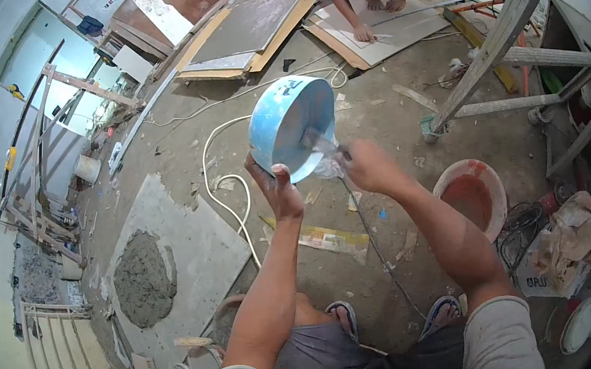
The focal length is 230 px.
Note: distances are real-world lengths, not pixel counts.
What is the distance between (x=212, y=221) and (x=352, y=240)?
2.032 ft

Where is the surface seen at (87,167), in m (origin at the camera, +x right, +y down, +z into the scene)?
(-2.453, -0.158, 1.883)

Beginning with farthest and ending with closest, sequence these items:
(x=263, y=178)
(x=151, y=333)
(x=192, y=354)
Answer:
(x=151, y=333) > (x=192, y=354) > (x=263, y=178)

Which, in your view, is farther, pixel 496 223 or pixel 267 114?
pixel 496 223

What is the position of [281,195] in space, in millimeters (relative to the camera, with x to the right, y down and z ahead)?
(-21, 16, 332)

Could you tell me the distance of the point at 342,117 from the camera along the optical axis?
90.6 centimetres

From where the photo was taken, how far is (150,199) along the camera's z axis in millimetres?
1269

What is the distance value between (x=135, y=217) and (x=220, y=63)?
118.2 centimetres

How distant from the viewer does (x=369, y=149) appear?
323mm

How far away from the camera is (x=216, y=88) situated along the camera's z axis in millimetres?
1339

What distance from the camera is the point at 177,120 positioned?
4.860ft

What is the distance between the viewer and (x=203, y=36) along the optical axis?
1647 mm

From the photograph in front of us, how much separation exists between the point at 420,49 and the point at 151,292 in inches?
75.17

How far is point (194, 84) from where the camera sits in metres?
1.504

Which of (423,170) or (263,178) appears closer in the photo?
(263,178)

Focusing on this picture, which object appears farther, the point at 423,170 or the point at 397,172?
the point at 423,170

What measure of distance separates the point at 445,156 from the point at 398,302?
0.519 meters

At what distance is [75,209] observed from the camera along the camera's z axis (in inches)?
88.63

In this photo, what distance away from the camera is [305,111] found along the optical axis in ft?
1.308

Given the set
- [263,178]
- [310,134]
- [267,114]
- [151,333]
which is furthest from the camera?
[151,333]

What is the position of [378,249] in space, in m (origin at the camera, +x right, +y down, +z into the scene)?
(0.270, 0.211, 0.692)

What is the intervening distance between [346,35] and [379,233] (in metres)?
1.036

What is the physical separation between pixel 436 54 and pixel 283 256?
110.0 cm
